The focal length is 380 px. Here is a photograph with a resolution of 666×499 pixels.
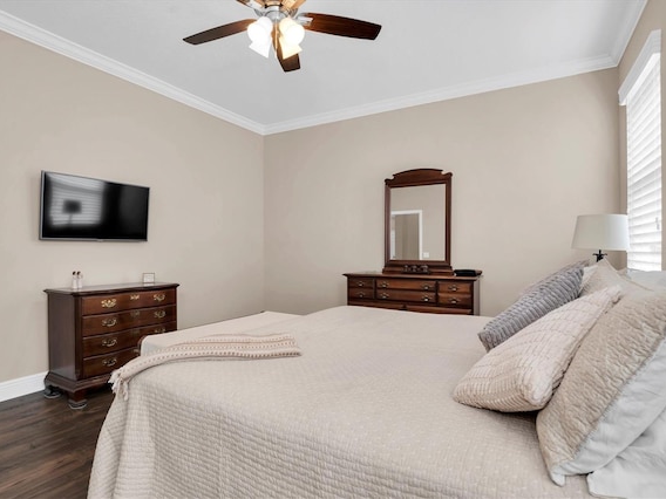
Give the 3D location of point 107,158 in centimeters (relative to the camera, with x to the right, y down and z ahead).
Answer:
(-209, -84, 344)

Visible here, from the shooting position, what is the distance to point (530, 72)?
12.2 ft

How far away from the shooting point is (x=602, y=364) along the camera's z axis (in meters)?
0.85

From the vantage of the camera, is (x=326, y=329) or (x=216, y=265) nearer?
(x=326, y=329)

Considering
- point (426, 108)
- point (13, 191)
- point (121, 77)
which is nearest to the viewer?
point (13, 191)

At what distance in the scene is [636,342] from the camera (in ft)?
2.66

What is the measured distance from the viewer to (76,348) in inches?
109

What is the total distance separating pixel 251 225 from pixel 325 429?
4.31m

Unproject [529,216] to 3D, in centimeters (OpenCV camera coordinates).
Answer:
(189, -32, 377)

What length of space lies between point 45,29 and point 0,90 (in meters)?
0.60

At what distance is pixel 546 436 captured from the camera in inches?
35.0

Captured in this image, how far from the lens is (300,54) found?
131 inches

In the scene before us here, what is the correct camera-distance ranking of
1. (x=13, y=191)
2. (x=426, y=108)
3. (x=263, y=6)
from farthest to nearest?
(x=426, y=108)
(x=13, y=191)
(x=263, y=6)

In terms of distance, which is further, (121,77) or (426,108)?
(426,108)

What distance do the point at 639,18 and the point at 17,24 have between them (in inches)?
177

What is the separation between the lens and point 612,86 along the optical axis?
11.4 feet

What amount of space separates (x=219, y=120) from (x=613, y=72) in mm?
4022

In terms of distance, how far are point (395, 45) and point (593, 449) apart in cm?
318

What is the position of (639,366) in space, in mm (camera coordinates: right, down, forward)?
(612, 233, 792)

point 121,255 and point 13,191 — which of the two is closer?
point 13,191

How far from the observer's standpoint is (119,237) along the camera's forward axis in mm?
3457

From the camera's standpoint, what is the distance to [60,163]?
310 centimetres

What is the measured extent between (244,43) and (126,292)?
2.28m
